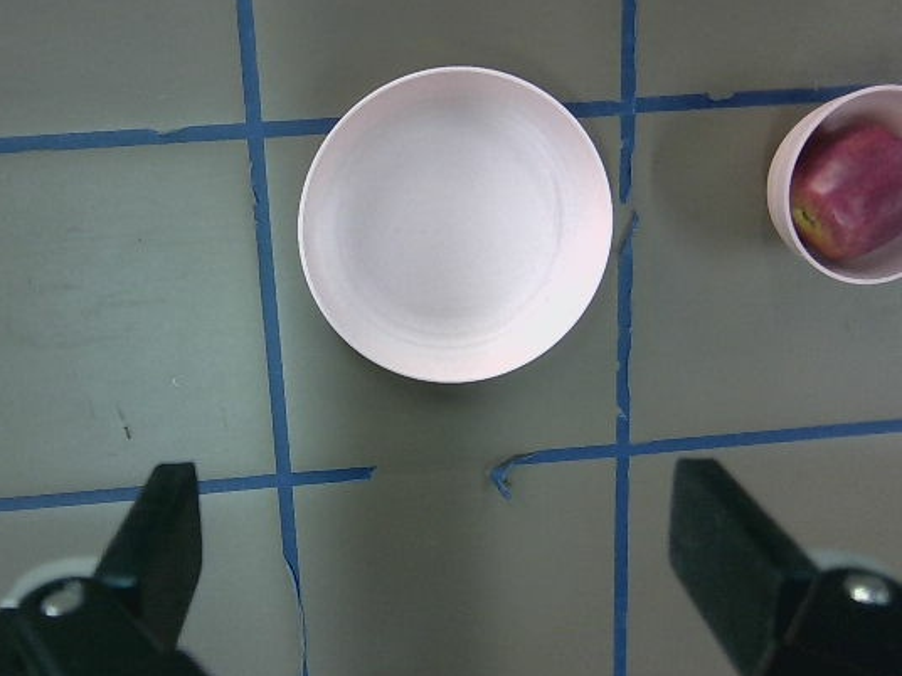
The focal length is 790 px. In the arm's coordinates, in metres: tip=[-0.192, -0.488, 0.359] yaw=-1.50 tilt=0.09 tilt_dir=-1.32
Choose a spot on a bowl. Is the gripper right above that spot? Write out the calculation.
Bowl: pixel (458, 216)
Where the gripper would land: (357, 246)
Offset right in the image ≈ 0.066 m
Offset up in the image ≈ 0.017 m
Image right, in the arm's axes = (cos(yaw), sin(yaw)) = (cos(-1.50), sin(-1.50)) = (0.071, -0.997)
Image up, in the arm's axes = (-sin(yaw), cos(yaw)) = (0.997, 0.071)
Move = offset right · image right + offset up · image up = 0.066 · (0.071, -0.997) + 0.017 · (0.997, 0.071) = (0.022, -0.065) m
Goal = tip + move = (-0.192, -0.488) + (0.022, -0.065) = (-0.170, -0.553) m
Distance to move = √(0.022² + (-0.065)²) = 0.069 m
Lined up (within 0.02 m)? 0.069 ≥ 0.02, so no
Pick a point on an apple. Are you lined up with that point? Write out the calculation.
Apple: pixel (847, 174)
Where the gripper would land: (357, 246)
Offset right in the image ≈ 0.290 m
Offset up in the image ≈ 0.043 m
Image right, in the arm's axes = (cos(yaw), sin(yaw)) = (cos(-1.50), sin(-1.50)) = (0.071, -0.997)
Image up, in the arm's axes = (-sin(yaw), cos(yaw)) = (0.997, 0.071)
Move = offset right · image right + offset up · image up = 0.290 · (0.071, -0.997) + 0.043 · (0.997, 0.071) = (0.063, -0.286) m
Goal = tip + move = (-0.192, -0.488) + (0.063, -0.286) = (-0.129, -0.774) m
Distance to move = √(0.063² + (-0.286)²) = 0.293 m
Lined up (within 0.02 m)? 0.293 ≥ 0.02, so no
